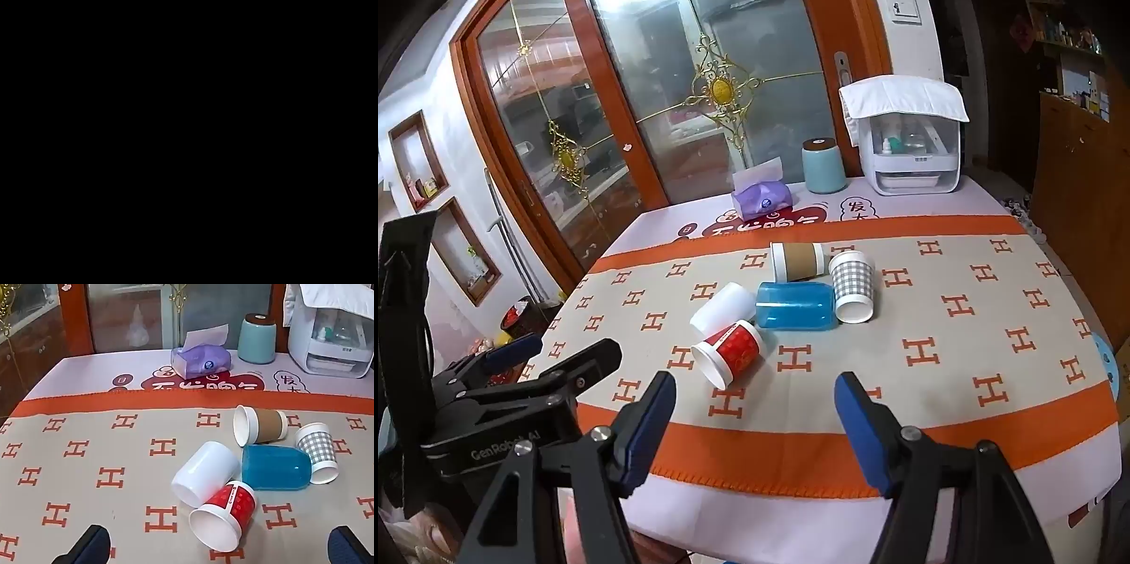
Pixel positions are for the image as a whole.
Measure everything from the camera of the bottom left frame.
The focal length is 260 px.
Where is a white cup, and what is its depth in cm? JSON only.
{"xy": [207, 473], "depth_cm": 35.9}
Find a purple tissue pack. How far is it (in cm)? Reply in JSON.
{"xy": [200, 361], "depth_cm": 62.5}
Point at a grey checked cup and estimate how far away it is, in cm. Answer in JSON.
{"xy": [319, 452], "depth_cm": 39.3}
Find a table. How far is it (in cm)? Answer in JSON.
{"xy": [91, 498], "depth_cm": 37.5}
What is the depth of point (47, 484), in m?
0.384
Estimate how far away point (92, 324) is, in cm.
72.0
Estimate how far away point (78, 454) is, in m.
0.439
